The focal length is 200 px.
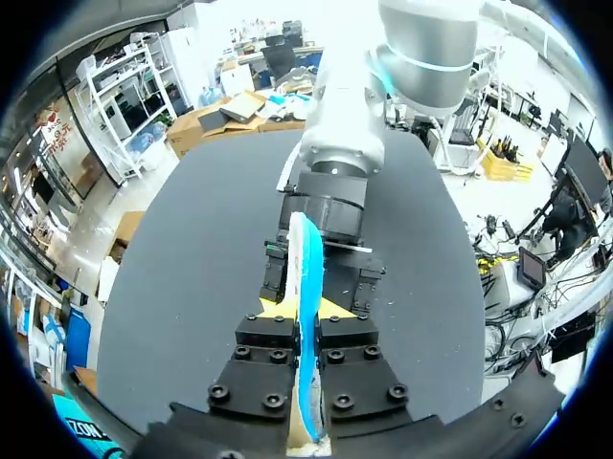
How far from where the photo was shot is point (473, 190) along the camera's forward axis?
1290 mm

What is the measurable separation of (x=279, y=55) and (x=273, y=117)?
2226 millimetres

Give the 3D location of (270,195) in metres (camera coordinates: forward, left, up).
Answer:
(0.360, 0.069, 0.052)

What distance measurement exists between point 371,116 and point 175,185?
18.67 inches

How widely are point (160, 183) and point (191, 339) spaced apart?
236.4cm

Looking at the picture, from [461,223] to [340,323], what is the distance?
31.9 centimetres

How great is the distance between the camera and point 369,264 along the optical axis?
0.616ft

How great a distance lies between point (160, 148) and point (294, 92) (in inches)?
90.19

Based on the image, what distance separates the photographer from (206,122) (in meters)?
1.113

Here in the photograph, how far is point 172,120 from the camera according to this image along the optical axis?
8.246 feet

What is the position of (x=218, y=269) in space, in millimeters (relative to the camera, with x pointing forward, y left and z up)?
(279, 135, -68)

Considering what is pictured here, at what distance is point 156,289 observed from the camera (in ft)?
0.867

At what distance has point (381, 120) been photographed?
0.190 metres

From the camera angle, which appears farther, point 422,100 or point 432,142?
point 432,142

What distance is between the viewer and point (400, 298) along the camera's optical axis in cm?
22.6

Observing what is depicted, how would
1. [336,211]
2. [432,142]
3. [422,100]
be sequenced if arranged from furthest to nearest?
1. [432,142]
2. [422,100]
3. [336,211]

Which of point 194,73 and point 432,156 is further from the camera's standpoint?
point 194,73

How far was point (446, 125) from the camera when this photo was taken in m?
0.971

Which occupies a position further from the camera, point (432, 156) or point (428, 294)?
point (432, 156)

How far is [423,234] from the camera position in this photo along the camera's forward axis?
0.903ft

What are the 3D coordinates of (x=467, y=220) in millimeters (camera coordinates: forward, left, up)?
(1135, -1154, 28)

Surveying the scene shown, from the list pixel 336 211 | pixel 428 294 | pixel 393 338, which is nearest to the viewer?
pixel 336 211

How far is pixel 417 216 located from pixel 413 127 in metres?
1.772
